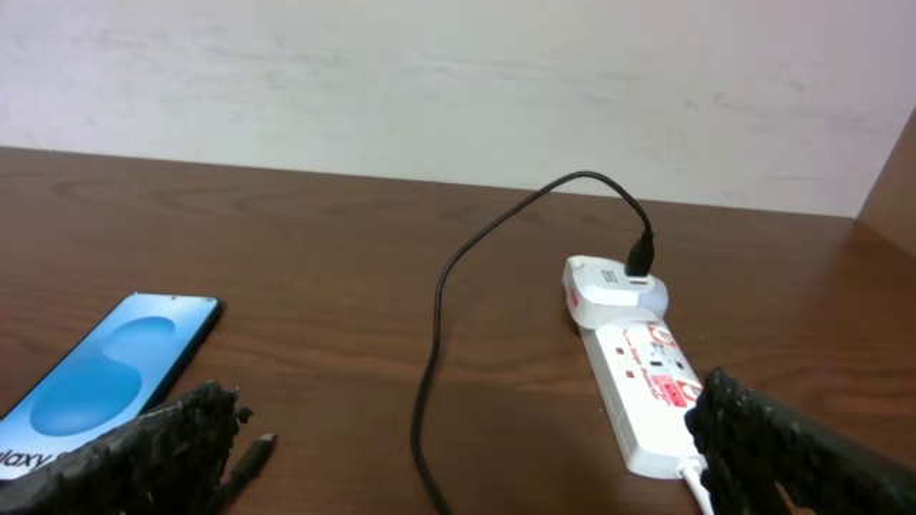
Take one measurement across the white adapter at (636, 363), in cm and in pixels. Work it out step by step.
Real size ≈ 6.3 cm
Edge pixels: (597, 378), (679, 348)
Apparent size = sqrt((679 - 597)^2 + (378 - 348)^2) = 87 px
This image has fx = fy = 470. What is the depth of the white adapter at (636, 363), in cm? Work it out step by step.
Distance = focal length * real size / apparent size = 470 * 6.3 / 87 = 34.0 cm
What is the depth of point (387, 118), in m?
0.56
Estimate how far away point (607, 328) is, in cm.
34.1
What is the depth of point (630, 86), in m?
0.54
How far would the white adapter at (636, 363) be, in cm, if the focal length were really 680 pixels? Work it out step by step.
Distance = focal length * real size / apparent size = 680 * 6.3 / 87 = 49.2 cm
